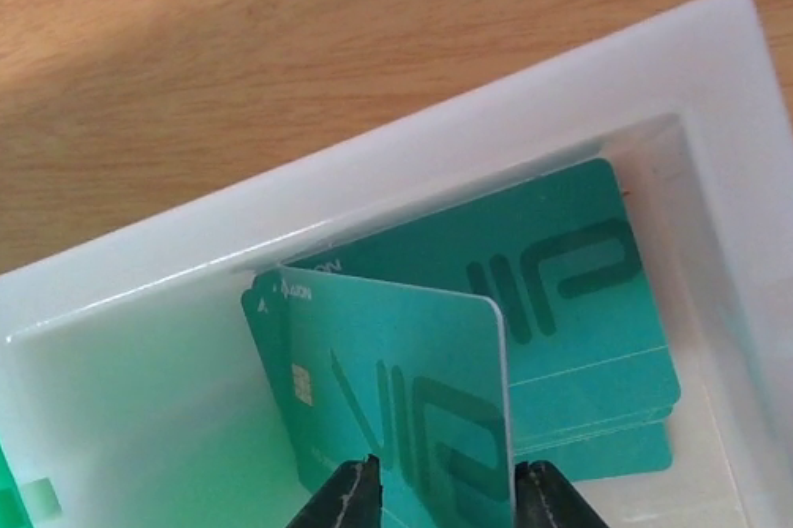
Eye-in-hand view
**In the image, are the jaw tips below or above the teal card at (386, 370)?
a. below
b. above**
a

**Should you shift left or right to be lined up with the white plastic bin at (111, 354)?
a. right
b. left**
b

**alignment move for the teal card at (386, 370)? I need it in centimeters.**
1.1 centimetres to the left, 0.6 centimetres up

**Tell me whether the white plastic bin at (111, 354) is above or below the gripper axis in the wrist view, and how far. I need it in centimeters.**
1.2 centimetres up

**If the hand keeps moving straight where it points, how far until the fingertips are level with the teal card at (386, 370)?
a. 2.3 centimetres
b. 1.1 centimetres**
a

